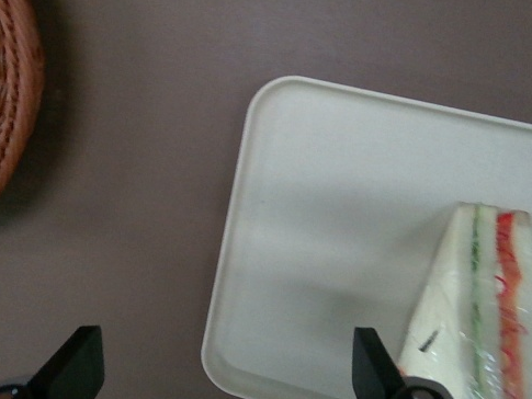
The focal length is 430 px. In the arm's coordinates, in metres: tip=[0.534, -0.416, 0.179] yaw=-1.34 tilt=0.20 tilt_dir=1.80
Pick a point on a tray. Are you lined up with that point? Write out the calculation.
Tray: pixel (327, 202)
Where the gripper would land: (290, 226)
Error right in the picture ≈ 0.028 m
Error up in the picture ≈ 0.020 m
Picture right, in the arm's axes = (cos(yaw), sin(yaw)) = (cos(-1.34), sin(-1.34)) = (0.229, -0.973)
Picture up, in the arm's axes = (-sin(yaw), cos(yaw)) = (0.973, 0.229)
Move = error right × picture right + error up × picture up = 0.028 × (0.229, -0.973) + 0.020 × (0.973, 0.229) = (0.026, -0.023) m
New position = tip + move = (0.534, -0.416) + (0.026, -0.023) = (0.560, -0.439) m
Distance to move = √(0.026² + (-0.023)²) = 0.035 m
Lined up (within 0.02 m)? 0.035 ≥ 0.02, so no
